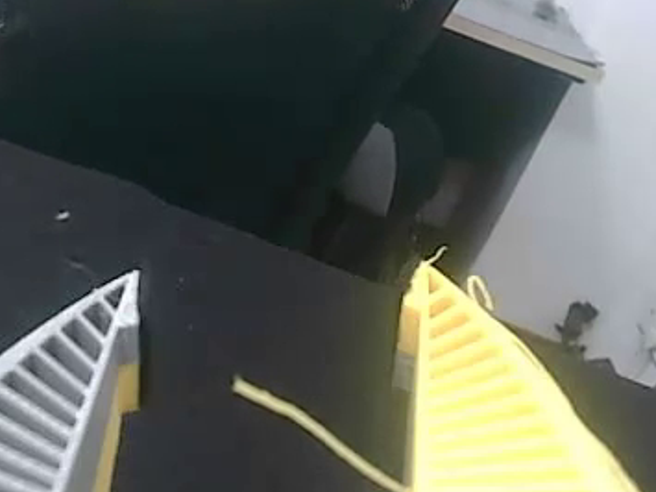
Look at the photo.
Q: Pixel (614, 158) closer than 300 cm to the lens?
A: yes
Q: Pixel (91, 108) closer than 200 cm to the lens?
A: yes
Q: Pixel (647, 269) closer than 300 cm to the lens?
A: yes
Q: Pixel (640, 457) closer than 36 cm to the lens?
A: no
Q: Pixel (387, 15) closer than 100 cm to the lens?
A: yes
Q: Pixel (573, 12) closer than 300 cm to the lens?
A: yes
